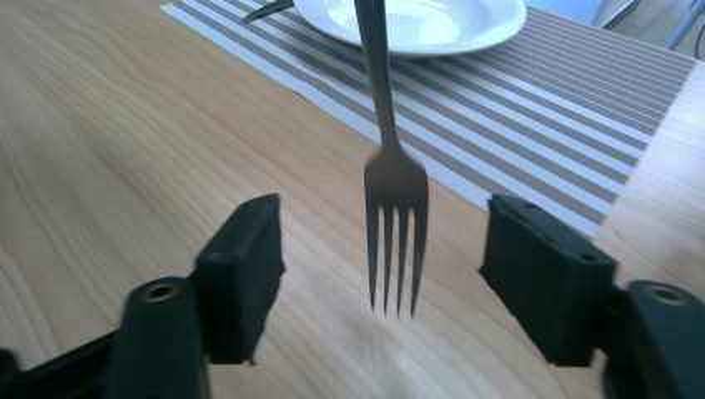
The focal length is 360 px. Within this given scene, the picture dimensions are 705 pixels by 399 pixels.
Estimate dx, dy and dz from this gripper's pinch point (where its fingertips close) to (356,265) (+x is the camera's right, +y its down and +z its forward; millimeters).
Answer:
(-6, 29, 81)

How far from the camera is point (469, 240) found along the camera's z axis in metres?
0.205

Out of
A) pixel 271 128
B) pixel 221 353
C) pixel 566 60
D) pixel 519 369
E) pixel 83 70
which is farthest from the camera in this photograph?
pixel 566 60

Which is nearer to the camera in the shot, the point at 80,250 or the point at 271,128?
the point at 80,250

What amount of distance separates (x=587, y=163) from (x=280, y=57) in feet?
0.856

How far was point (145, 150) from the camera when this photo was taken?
0.805ft

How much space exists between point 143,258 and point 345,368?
121 millimetres

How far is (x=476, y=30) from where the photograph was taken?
0.333 meters

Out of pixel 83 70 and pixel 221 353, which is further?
pixel 83 70

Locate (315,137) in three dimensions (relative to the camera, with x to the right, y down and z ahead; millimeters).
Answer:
(-26, -44, 257)

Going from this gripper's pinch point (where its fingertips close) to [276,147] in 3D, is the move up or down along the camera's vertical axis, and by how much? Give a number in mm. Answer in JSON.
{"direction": "up", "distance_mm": 42}

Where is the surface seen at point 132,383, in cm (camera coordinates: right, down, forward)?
(-3.0, 2.5, 4.9)

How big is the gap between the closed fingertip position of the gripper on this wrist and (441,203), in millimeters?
119

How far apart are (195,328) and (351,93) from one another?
0.842ft

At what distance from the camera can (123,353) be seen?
5.4 cm

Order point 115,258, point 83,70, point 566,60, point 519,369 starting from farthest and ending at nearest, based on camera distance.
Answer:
point 566,60 → point 83,70 → point 115,258 → point 519,369

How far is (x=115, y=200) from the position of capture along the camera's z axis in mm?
218

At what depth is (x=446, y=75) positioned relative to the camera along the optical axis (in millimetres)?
311

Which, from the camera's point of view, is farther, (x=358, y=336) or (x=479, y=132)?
(x=479, y=132)

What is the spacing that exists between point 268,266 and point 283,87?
23.5cm

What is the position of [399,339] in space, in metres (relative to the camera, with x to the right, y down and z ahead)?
(0.023, 0.066, 0.170)

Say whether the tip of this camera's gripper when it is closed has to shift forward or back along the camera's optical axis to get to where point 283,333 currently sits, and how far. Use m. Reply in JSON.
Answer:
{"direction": "forward", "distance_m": 0.057}

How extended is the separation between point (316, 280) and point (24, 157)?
219mm

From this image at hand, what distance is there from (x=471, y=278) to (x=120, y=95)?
0.955 feet

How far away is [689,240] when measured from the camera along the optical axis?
0.209 meters

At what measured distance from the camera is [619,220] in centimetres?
21.7

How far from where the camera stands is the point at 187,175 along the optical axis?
0.231m
